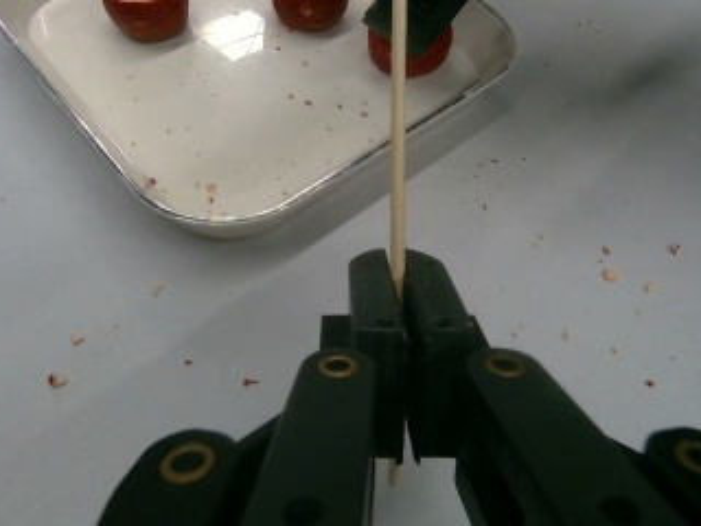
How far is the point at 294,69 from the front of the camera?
0.176 metres

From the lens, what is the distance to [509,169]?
16.9 cm

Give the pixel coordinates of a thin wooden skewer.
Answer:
(399,141)

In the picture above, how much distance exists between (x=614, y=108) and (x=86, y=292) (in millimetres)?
203

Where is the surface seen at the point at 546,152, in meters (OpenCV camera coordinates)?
(0.072, -0.041, 0.176)

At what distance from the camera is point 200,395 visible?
0.118 m

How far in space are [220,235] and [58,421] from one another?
0.060 meters

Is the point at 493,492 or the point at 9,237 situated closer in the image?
the point at 493,492

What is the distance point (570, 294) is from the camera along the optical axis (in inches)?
5.75

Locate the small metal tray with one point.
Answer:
[207, 215]

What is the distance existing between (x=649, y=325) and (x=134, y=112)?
177 mm

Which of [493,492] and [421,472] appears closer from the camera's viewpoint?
[493,492]

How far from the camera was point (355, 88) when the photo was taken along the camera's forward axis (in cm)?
17.5

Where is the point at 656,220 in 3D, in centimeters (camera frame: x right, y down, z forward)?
(10.6, -1.5, 16.6)

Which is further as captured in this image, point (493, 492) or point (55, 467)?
point (55, 467)

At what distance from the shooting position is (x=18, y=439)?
0.107 m

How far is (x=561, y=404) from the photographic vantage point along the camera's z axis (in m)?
0.061

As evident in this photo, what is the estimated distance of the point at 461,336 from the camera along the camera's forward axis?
0.241 feet

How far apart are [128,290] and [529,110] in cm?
15.8
